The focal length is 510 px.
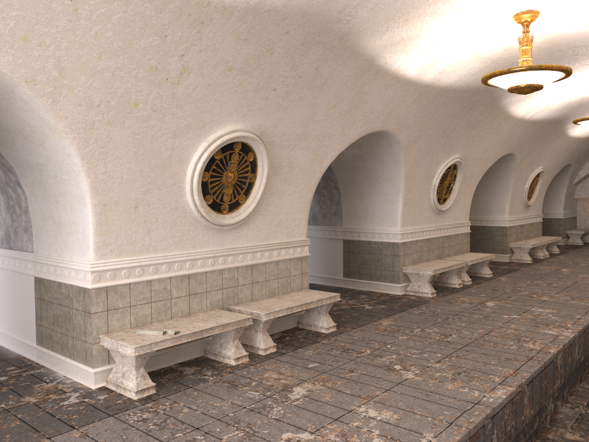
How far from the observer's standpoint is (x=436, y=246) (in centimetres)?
1064

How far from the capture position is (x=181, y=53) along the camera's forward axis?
4.69 metres

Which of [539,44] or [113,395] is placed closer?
[113,395]

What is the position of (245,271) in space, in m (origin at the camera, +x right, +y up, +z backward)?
(-0.62, -0.64, -6.46)

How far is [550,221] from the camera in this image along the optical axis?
18.8 m

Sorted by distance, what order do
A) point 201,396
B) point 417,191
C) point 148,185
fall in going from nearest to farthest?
point 201,396
point 148,185
point 417,191

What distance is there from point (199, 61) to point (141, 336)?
106 inches

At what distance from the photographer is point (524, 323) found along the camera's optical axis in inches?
287

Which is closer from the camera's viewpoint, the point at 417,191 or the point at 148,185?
the point at 148,185

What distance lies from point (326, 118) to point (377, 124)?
4.00 ft

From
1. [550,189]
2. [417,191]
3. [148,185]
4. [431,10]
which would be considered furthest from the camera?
[550,189]

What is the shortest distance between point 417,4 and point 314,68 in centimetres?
130

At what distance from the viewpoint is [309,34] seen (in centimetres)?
537

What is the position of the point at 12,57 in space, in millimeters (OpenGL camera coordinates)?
(-2101, 1221, -3806)

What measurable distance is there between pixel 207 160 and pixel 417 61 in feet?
10.7

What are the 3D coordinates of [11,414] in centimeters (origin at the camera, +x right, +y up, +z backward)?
(-243, -165, -437)

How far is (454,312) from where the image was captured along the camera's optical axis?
8.03 m

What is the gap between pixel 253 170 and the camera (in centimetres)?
645

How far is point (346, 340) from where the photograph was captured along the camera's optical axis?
21.3 feet

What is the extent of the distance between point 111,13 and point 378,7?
2761mm

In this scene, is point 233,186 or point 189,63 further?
point 233,186

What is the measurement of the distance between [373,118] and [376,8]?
226 cm

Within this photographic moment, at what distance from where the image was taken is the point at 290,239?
7100 mm
